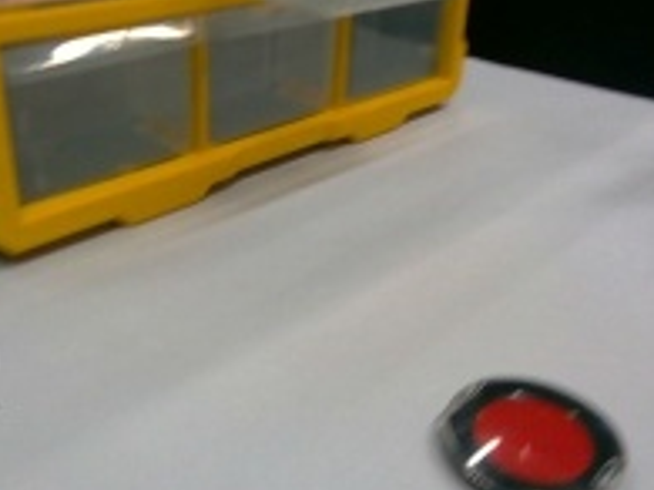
[request] Out of point (457,226) and point (618,417), which one is the farther away?
[reply] Point (457,226)
[request] If you measured from the camera, would point (454,481) or point (219,293) be closer?
[reply] Point (454,481)
[request] Can you tell how much farther the camera is from point (216,199) than from point (159,323)? Answer in millimetres. Roughly is fine.
[reply] ~108 mm
[request] Give the 3D distance separating point (454,481) and point (216,199). Answer in millimetres. Roughly is fine.
[reply] ~232 mm
[request] Looking at this photo, what's the depth of point (511,206)? Answer in millimetres. Roughly is fine.
[reply] ~446 mm
[request] Say how far point (159,323) is from point (457,226). Answer in millimetres. Roughly is fine.
[reply] ~183 mm
